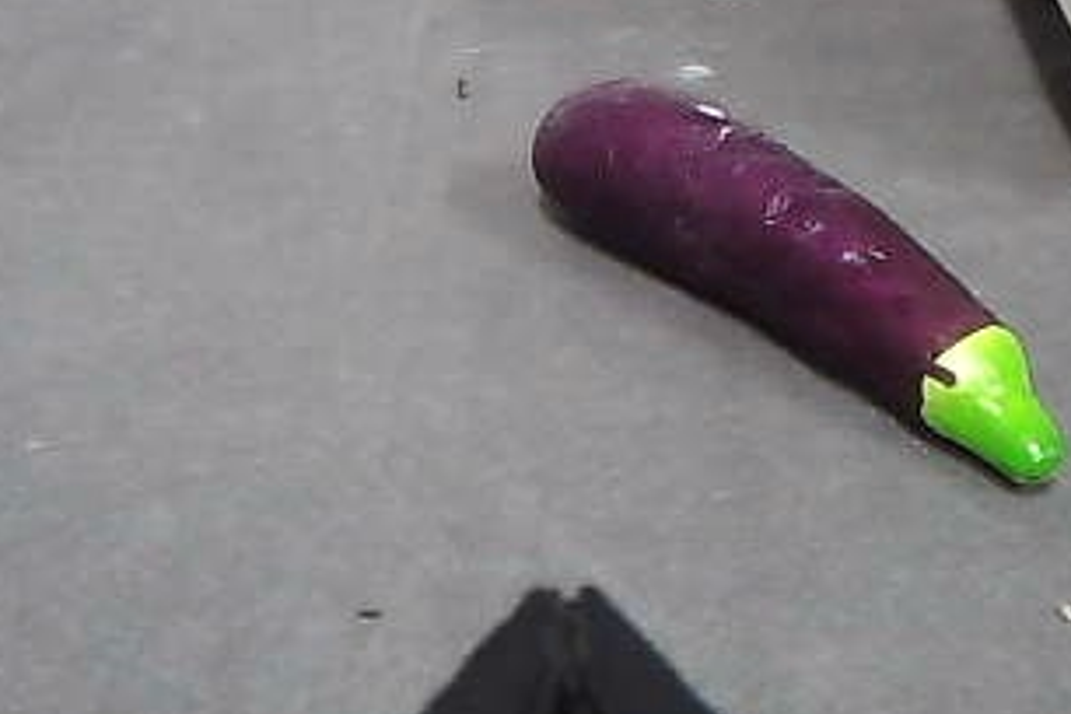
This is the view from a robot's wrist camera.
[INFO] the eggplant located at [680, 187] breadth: 38 mm
